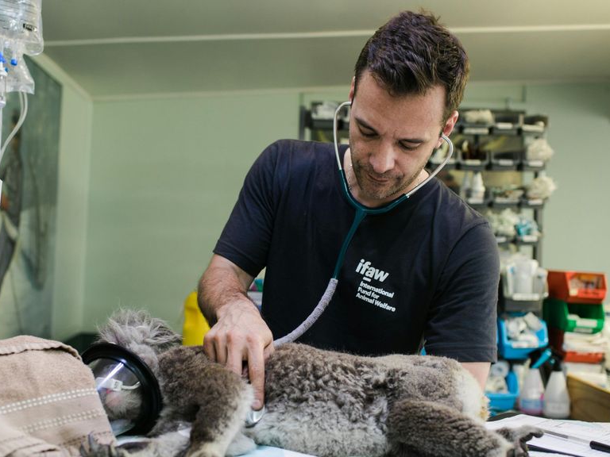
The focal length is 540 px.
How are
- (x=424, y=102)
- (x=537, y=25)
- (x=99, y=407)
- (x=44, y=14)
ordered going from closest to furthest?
(x=99, y=407) → (x=424, y=102) → (x=44, y=14) → (x=537, y=25)

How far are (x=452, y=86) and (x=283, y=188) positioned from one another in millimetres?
541

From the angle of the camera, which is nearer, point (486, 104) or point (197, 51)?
point (197, 51)

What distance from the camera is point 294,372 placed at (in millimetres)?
907

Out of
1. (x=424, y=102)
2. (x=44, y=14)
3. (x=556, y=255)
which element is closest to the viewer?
(x=424, y=102)

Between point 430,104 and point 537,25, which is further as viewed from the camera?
point 537,25

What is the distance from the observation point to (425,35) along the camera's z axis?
3.80 feet

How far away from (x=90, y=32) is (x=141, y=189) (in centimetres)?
172

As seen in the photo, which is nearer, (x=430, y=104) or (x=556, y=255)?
(x=430, y=104)

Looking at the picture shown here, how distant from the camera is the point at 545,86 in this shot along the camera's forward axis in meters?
4.79

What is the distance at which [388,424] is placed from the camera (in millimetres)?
863

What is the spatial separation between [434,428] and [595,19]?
137 inches

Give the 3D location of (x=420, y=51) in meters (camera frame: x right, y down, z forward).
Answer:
(0.24, -0.36, 1.13)

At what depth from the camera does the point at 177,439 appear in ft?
2.69

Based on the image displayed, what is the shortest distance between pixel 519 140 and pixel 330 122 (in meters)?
1.46

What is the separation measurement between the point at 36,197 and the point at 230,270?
278 centimetres

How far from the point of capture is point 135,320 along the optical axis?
1001mm

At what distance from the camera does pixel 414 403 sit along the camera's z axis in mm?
841

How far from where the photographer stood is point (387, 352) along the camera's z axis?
1379mm

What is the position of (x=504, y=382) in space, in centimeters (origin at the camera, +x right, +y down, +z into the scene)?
(135, 104, 371)

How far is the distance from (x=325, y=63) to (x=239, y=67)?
65 cm

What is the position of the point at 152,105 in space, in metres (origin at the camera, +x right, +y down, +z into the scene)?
(-1.35, -1.09, 4.77)

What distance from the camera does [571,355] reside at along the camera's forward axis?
371cm
